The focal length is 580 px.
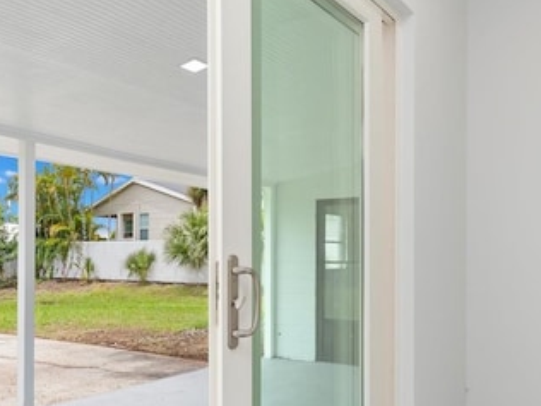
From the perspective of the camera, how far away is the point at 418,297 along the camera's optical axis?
2.40m

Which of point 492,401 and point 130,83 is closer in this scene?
point 492,401

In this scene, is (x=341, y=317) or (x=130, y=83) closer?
(x=341, y=317)

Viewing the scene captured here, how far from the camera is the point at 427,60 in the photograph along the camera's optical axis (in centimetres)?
261

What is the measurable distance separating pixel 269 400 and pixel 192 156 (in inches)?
203

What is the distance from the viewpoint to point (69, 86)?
4.32 meters

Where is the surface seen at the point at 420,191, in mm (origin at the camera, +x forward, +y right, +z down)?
(2467, 650, -47)

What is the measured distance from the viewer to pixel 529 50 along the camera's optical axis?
2961 millimetres

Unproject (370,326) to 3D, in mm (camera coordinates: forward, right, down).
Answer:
(2205, 396, 487)

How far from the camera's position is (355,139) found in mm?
2239

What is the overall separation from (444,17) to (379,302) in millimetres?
1449

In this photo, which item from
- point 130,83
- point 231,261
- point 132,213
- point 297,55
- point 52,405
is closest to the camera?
point 231,261

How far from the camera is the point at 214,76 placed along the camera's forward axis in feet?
4.96

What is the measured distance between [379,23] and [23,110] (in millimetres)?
3364

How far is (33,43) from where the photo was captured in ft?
11.8

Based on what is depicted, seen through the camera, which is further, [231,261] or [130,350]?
[130,350]

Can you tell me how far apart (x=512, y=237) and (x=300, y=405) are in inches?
65.0

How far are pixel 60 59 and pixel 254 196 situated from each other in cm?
267

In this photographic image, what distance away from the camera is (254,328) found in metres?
1.53

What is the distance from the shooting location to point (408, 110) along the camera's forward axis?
7.98 ft

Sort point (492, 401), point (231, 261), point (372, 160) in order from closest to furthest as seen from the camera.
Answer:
point (231, 261) → point (372, 160) → point (492, 401)

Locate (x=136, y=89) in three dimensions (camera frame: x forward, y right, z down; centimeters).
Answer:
(443, -98, -81)

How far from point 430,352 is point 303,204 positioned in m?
1.06
